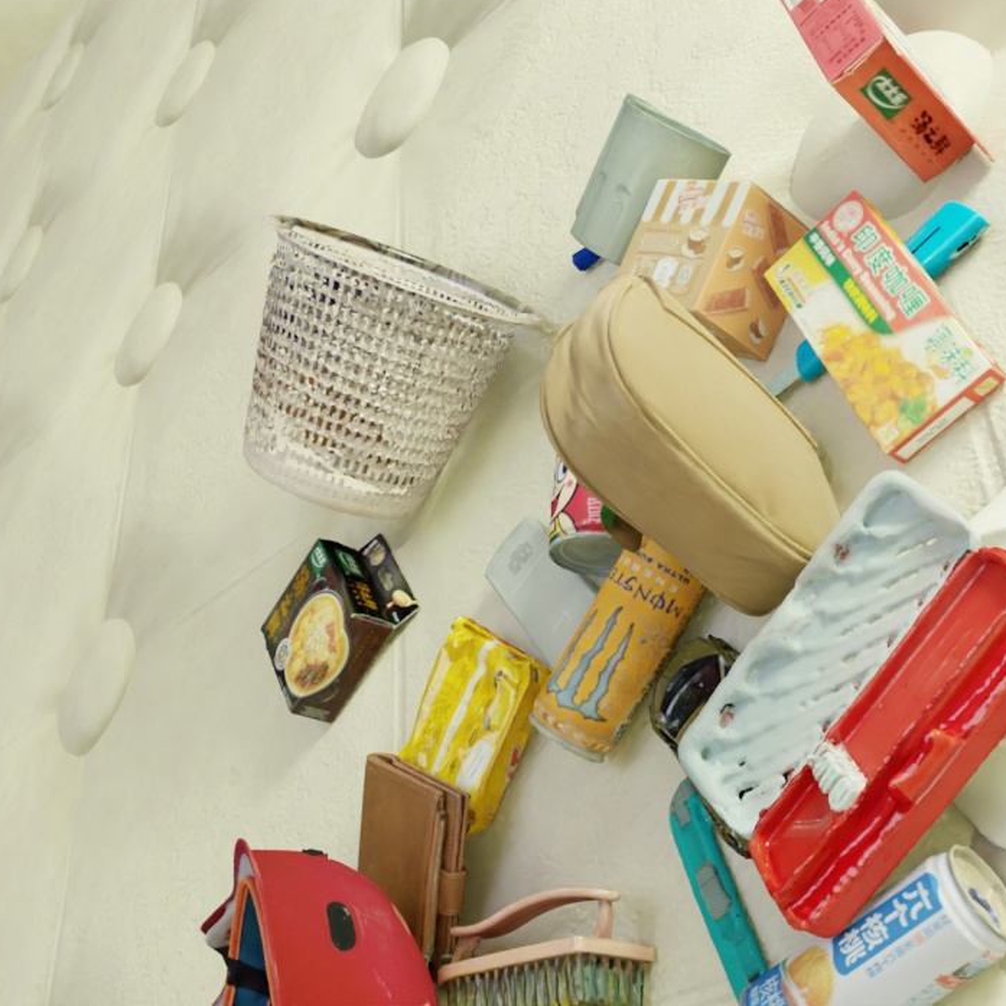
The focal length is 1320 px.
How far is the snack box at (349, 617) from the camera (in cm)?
108.3
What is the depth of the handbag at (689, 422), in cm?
74.9
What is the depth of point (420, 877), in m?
0.861
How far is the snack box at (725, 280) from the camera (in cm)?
88.8
